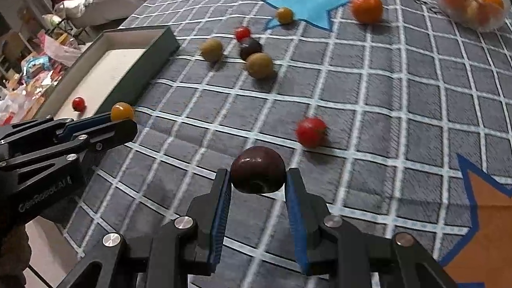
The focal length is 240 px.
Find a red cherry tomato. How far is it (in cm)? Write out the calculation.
Position in the image: (311, 129)
Edge pixels: (307, 147), (314, 117)
Apparent size = sqrt((314 - 307)**2 + (147 - 117)**2) = 31 px
True size ~ 2.2 cm
Depth = focal length * true size / apparent size = 240 * 2.2 / 31 = 17.0 cm
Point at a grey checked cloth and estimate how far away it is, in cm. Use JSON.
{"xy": [410, 92], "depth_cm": 18.0}
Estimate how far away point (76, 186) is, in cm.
9.7
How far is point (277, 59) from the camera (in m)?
0.246
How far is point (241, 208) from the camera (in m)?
0.164
